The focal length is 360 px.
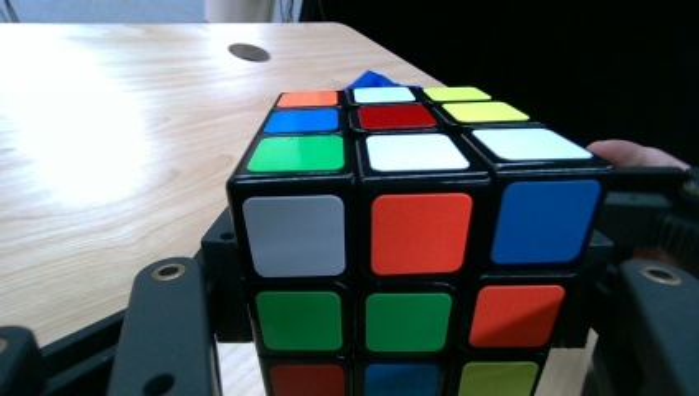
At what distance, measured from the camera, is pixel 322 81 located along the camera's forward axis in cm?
42.6

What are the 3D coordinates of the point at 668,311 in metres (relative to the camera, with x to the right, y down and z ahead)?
(0.053, 0.019, 0.058)

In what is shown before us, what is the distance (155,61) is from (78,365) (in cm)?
35.8

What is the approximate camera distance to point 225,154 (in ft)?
0.91

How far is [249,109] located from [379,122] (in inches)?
11.17

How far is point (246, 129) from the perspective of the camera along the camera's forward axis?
309mm

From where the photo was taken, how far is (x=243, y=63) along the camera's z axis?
0.40m

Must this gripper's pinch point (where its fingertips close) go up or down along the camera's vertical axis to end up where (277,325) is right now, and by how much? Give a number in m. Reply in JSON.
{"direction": "down", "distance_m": 0.019}

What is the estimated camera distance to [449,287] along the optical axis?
6.6 cm

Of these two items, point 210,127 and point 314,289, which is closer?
point 314,289

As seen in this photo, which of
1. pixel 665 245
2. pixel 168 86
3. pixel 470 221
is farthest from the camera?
pixel 168 86

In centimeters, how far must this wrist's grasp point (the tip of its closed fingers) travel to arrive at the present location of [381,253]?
5.0

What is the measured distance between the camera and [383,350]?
7.3cm

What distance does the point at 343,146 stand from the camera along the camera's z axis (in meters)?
0.07

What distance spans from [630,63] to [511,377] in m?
0.74

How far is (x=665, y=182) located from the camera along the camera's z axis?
144 millimetres

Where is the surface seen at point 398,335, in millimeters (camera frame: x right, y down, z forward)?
(10, 28, 71)

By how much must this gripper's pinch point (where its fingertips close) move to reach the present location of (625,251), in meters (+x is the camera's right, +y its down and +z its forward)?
(0.103, 0.016, 0.032)

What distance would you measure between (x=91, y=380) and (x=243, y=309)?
0.03 metres

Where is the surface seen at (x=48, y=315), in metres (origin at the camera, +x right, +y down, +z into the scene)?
(-0.134, 0.053, 0.159)

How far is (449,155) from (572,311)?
4.7 centimetres

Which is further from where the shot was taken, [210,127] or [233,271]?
[210,127]

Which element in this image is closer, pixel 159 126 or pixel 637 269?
pixel 637 269

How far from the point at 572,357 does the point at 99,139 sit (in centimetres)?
35.1

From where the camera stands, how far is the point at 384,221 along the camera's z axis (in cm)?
6.0

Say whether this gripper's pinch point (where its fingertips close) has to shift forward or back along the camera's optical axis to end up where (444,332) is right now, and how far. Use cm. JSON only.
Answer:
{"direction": "back", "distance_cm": 4.2}

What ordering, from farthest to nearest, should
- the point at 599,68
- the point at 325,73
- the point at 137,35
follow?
the point at 599,68
the point at 325,73
the point at 137,35
